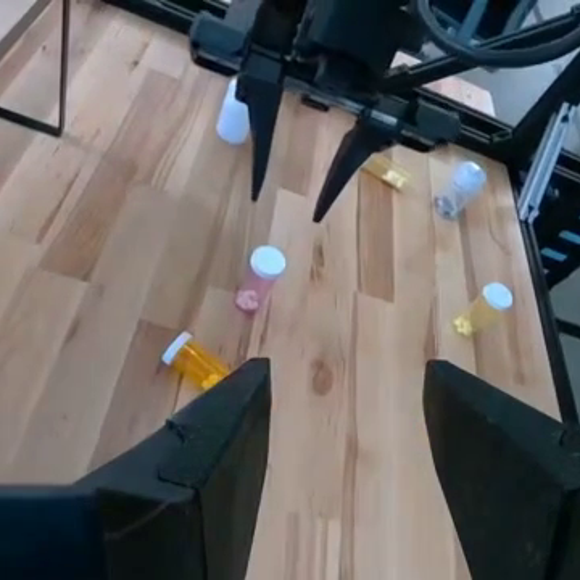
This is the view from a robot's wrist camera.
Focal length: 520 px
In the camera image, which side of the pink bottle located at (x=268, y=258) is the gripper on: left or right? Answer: right
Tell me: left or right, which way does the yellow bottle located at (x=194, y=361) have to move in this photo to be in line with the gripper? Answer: right
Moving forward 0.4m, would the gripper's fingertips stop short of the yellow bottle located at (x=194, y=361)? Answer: no
